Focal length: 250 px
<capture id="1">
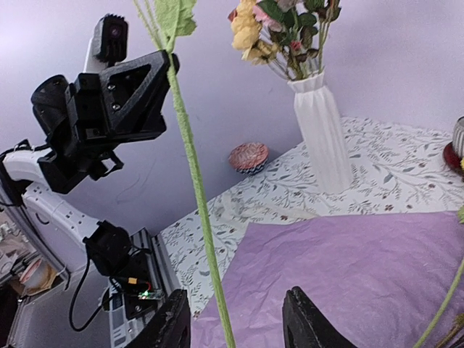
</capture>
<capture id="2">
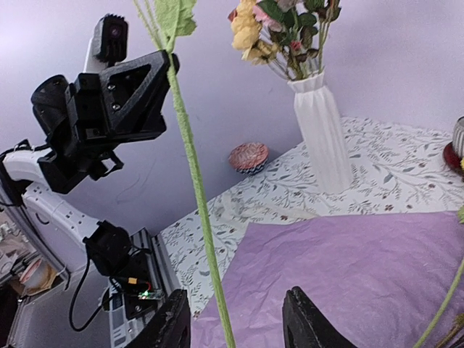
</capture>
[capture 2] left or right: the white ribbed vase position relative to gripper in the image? Right.
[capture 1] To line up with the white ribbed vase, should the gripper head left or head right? Right.
